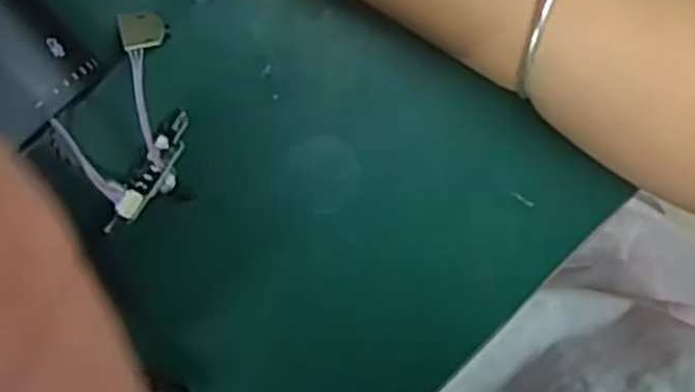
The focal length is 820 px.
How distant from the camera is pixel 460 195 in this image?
33.8 cm

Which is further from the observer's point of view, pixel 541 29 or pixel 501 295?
pixel 501 295

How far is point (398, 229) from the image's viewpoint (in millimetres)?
337

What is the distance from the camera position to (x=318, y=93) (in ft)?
1.036

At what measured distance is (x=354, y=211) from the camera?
0.331m

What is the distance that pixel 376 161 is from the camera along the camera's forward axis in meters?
0.328

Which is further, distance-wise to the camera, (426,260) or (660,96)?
(426,260)

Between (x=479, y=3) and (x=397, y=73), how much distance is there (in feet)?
0.188

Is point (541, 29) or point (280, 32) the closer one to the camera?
point (541, 29)

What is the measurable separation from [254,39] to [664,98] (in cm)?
14.1

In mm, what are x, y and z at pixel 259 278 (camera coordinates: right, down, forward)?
(-35, 32, 320)

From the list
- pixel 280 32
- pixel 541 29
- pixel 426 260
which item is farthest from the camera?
pixel 426 260

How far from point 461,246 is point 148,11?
0.155m

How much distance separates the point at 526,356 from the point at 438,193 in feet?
0.292

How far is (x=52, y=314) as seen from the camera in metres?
0.080

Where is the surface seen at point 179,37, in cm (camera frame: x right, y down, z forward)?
(-6.0, -5.7, 28.8)

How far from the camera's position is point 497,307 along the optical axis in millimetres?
348

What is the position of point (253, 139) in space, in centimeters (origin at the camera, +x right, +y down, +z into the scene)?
(-3.6, -2.2, 30.9)

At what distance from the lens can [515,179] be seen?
337mm

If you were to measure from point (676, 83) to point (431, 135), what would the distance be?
0.089 m

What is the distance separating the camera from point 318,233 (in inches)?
12.90

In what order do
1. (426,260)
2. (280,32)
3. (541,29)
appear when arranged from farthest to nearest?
1. (426,260)
2. (280,32)
3. (541,29)
